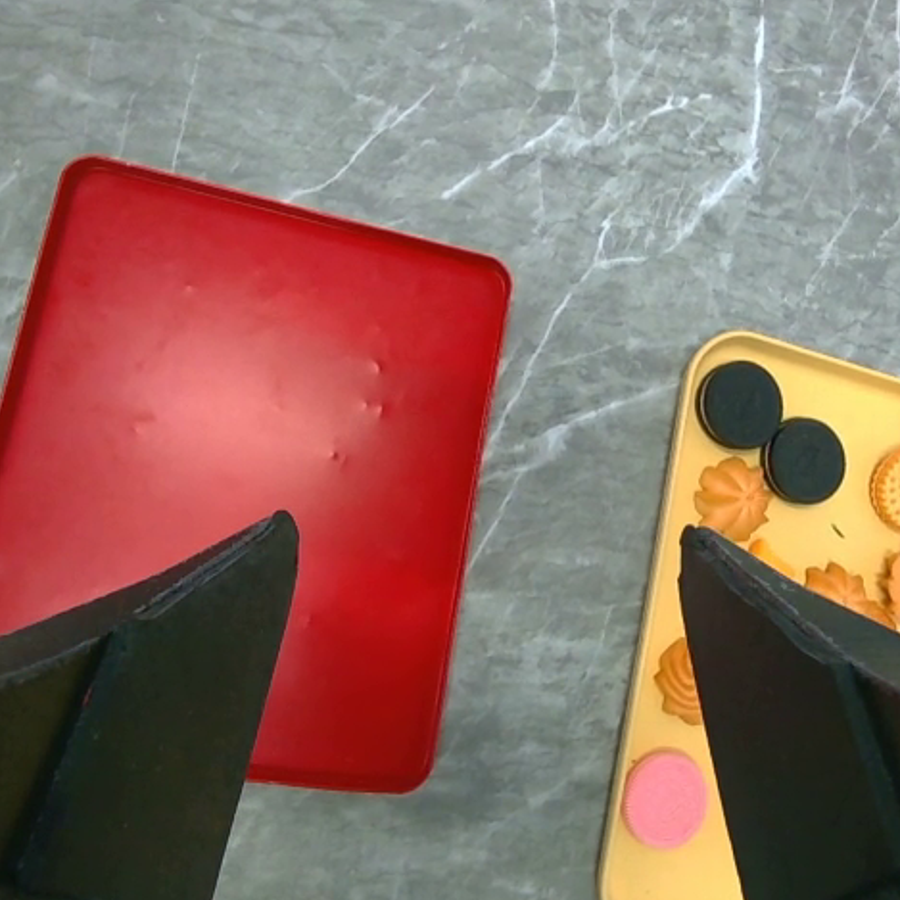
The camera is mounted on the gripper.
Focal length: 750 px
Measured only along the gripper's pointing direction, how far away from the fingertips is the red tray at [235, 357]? 16.1 cm
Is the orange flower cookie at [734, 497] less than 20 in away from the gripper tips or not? yep
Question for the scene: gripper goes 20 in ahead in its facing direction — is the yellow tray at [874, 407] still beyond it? nope
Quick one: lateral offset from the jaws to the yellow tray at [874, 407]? right 20.4 cm
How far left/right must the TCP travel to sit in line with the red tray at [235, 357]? left 12.1 cm
